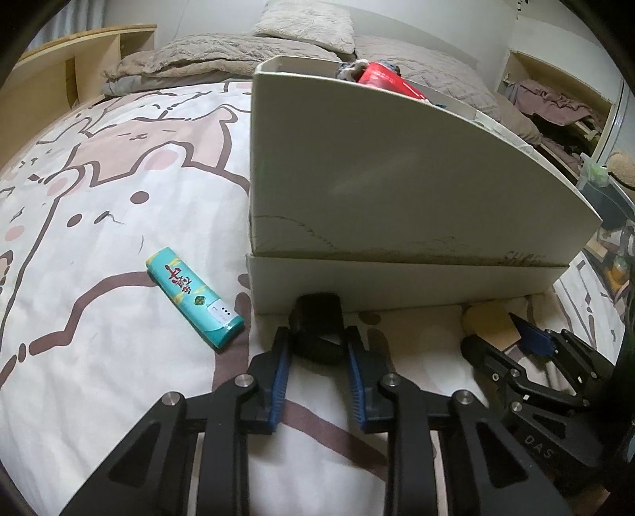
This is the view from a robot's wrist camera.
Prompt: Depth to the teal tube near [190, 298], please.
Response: 12.2 cm.

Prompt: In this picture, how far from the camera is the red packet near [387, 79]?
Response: 9.3 cm.

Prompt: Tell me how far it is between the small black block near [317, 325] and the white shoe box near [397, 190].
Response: 6.7 cm.

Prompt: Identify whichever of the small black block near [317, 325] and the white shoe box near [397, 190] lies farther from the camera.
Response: The small black block.

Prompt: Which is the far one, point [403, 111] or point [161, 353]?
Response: Point [161, 353].

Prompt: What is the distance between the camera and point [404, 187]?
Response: 7.9 cm.

